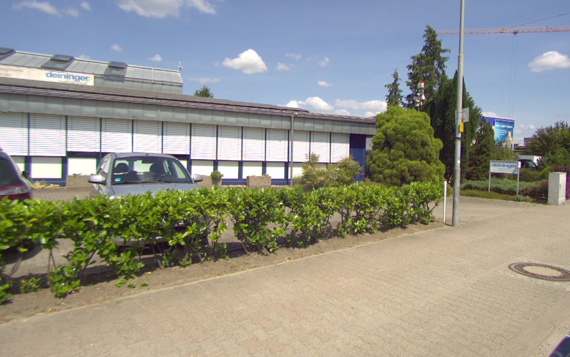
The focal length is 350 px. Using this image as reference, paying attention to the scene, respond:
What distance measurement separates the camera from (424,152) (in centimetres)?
1410

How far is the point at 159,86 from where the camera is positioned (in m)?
21.5

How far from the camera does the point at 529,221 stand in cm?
821

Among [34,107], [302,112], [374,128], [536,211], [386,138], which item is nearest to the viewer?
[536,211]

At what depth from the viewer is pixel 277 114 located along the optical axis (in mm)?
15831

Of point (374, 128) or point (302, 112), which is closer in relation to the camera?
point (302, 112)

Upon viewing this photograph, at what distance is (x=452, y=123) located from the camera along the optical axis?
1603cm

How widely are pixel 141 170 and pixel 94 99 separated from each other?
7.00 meters

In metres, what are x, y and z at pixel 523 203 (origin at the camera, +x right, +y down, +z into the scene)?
(8.13, 0.83, 11.69)

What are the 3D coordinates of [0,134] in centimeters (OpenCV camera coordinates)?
(-992, -149, 1248)

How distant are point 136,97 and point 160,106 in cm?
100

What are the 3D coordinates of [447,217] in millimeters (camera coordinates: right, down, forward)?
(4184, 953, 8912)

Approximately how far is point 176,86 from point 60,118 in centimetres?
955

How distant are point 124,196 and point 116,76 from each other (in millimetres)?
19154

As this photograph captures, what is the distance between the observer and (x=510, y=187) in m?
14.1

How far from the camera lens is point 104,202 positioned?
402 cm

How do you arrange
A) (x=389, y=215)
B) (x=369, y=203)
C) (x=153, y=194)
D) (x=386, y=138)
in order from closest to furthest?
(x=153, y=194)
(x=369, y=203)
(x=389, y=215)
(x=386, y=138)

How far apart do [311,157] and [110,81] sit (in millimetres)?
13409

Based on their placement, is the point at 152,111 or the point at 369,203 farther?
the point at 152,111

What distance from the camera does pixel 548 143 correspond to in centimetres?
3476

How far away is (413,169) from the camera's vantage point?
14074 mm

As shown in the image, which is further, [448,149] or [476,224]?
[448,149]

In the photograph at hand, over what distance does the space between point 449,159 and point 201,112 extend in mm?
11701
